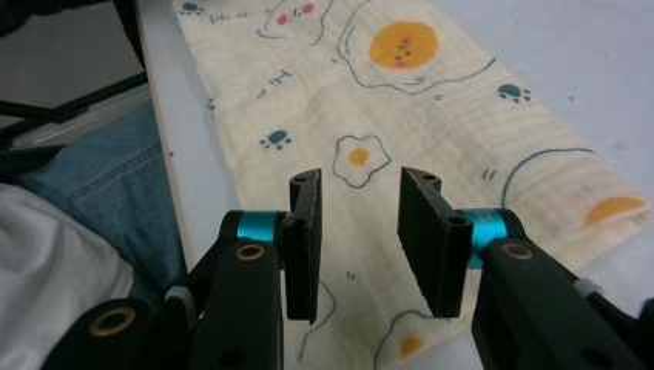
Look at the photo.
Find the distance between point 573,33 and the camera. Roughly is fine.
18 centimeters

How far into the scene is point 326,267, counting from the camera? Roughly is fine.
14 centimeters

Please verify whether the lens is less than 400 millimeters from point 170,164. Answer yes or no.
yes

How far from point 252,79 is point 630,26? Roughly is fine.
21 centimeters

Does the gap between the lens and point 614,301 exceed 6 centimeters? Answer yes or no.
yes

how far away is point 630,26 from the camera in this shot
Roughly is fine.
18 centimeters

